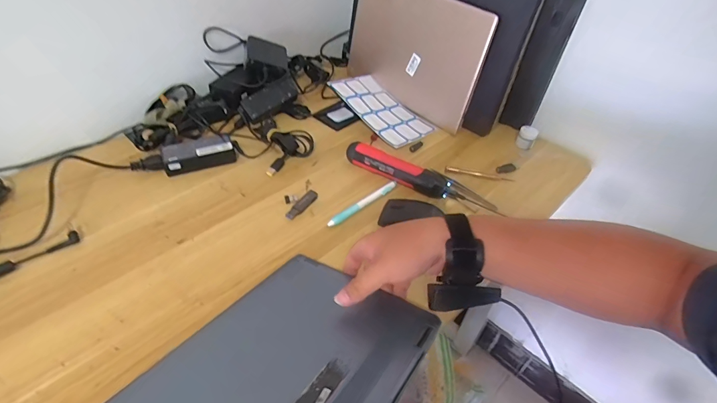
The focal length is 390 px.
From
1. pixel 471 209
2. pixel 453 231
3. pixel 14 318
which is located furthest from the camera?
pixel 471 209

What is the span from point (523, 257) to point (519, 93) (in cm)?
41.3

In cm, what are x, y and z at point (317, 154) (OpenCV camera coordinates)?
(-6.8, -7.7, 65.7)

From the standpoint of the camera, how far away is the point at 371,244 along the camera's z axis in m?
0.396

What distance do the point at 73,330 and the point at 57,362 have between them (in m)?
0.034

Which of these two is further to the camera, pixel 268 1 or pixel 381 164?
pixel 268 1

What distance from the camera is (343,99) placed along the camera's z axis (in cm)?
71.9

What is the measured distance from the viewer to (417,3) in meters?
0.662

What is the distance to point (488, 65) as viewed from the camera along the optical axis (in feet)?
2.142

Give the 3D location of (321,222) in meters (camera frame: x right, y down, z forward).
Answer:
(-0.052, 0.029, 0.545)

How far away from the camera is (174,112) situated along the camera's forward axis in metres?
0.644

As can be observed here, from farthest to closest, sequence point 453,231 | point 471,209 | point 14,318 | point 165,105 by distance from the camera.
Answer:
point 165,105, point 471,209, point 14,318, point 453,231

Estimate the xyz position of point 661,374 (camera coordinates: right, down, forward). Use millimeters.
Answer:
(663, 378, 850)

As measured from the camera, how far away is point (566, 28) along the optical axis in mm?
579

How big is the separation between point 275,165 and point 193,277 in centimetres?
21.8

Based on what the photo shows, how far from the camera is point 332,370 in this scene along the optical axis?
13.85 inches

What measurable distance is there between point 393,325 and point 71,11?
857 mm

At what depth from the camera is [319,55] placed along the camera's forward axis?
85.2 centimetres

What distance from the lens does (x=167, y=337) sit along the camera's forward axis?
1.361 feet

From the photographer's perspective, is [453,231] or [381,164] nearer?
[453,231]

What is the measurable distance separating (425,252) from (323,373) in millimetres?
142

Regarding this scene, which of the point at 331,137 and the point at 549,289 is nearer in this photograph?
the point at 549,289

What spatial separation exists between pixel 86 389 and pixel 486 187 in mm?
549
